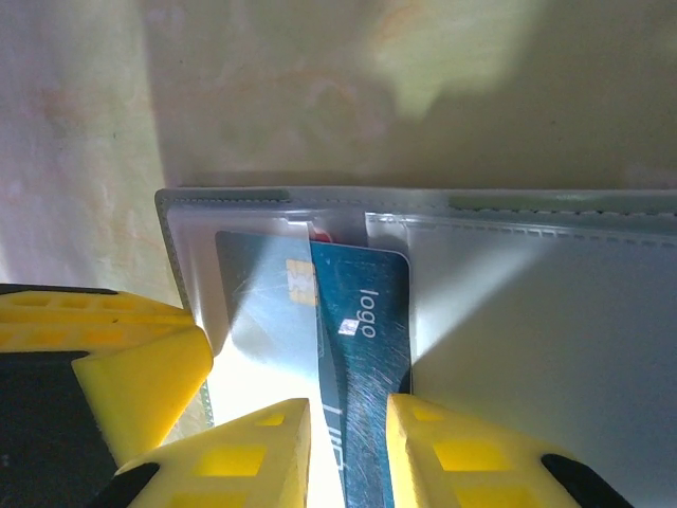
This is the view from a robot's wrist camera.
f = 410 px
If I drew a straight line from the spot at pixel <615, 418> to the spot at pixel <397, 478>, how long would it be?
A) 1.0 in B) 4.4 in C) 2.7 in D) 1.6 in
D

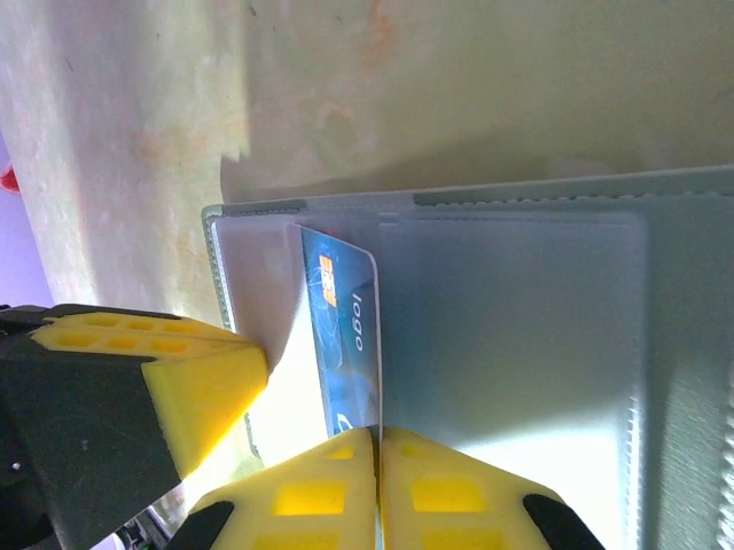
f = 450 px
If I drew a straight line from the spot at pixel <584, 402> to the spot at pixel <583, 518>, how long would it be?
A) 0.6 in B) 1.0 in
B

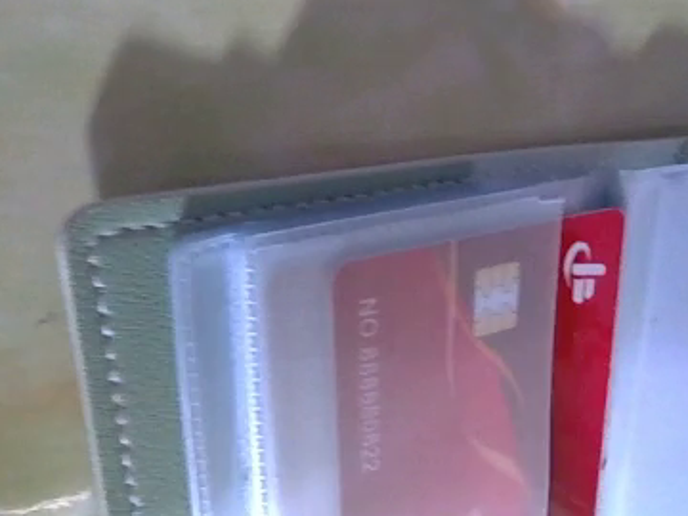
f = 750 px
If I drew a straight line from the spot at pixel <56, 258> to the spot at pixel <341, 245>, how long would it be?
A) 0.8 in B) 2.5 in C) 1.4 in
C

